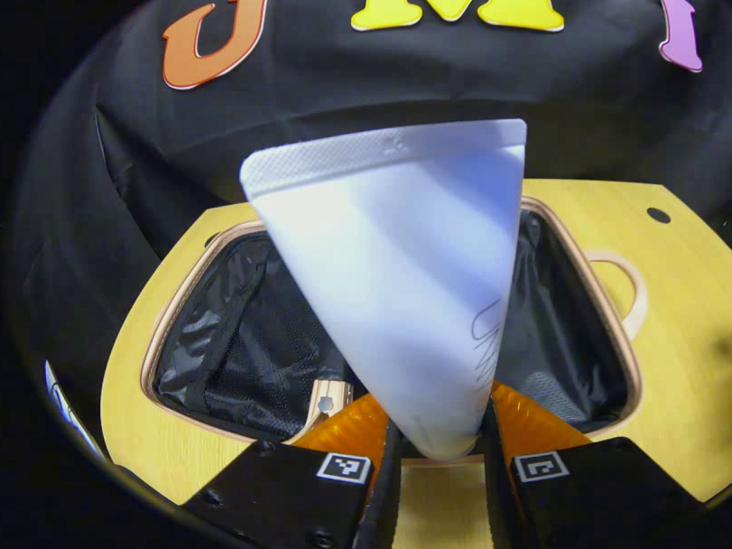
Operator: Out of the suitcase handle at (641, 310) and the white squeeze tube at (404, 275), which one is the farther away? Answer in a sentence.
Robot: That's the suitcase handle.
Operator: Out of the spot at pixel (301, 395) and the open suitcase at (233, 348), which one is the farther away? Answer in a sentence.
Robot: That's the open suitcase at (233, 348).
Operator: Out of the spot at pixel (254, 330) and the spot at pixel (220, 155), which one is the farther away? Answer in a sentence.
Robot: That's the spot at pixel (220, 155).
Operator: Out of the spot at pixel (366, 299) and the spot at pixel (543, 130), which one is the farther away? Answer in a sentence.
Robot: That's the spot at pixel (543, 130).
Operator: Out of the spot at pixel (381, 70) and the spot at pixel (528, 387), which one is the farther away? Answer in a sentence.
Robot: That's the spot at pixel (381, 70).
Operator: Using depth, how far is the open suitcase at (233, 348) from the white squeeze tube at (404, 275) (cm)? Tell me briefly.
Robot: Looks like 27.0 cm.
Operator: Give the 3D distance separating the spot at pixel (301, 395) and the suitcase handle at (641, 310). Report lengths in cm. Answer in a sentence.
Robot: I get 36.0 cm.
